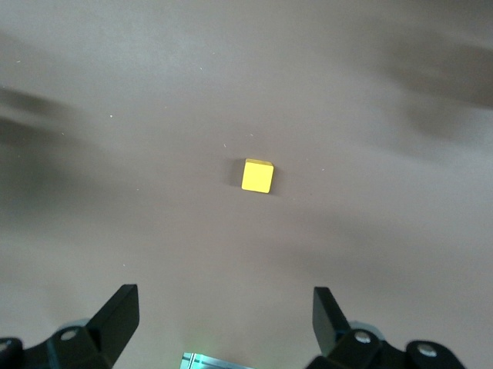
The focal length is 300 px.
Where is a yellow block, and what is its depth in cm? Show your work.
Pixel: (257, 174)
Endpoints: (255, 190), (260, 161)
Span in pixels = sqrt((260 - 255)^2 + (190 - 161)^2) = 29 px
True span: about 5.4 cm
Depth = focal length * true span / span in pixels = 300 * 5.4 / 29 = 55.9 cm
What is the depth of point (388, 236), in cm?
59.9
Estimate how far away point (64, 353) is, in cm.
9.9
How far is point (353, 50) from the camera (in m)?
0.521
